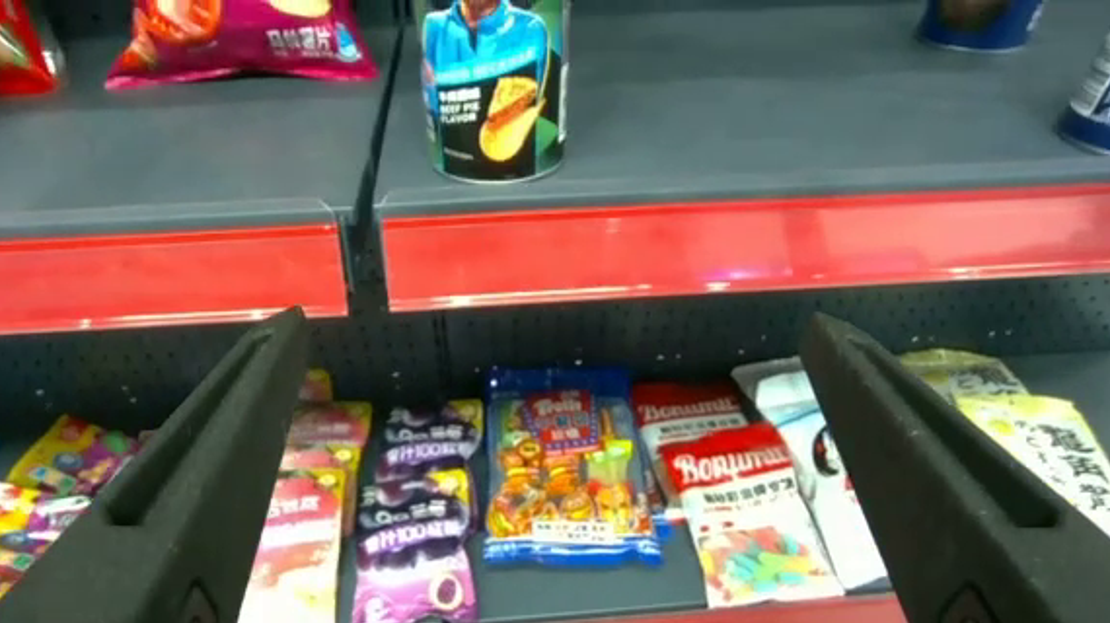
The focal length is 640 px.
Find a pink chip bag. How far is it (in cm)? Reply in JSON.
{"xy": [203, 39], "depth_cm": 37.7}
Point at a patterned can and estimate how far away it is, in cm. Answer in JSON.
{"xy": [493, 39], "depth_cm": 24.8}
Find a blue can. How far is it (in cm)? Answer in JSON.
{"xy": [999, 36], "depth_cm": 40.6}
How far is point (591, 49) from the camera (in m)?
0.434
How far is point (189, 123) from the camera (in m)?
0.353
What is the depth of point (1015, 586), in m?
0.075
